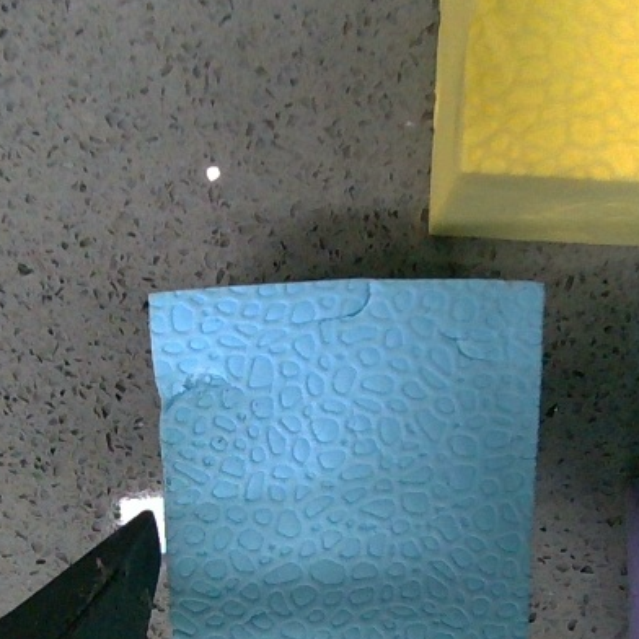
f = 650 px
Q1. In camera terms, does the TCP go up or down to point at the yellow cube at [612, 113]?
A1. Up.

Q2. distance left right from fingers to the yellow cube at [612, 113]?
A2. Right: 24 mm.

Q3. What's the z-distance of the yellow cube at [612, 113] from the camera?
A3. 83 mm.

